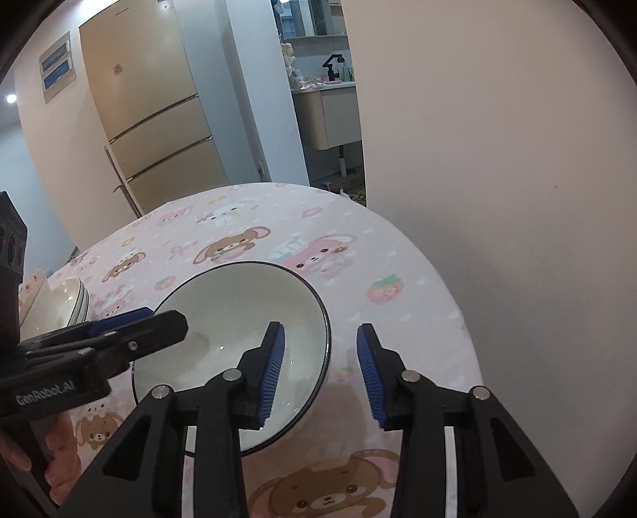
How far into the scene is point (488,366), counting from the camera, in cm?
32.8

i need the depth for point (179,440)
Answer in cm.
5.6

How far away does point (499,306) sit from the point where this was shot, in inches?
11.0

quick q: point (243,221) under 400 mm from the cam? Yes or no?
yes

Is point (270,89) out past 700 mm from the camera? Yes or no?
yes

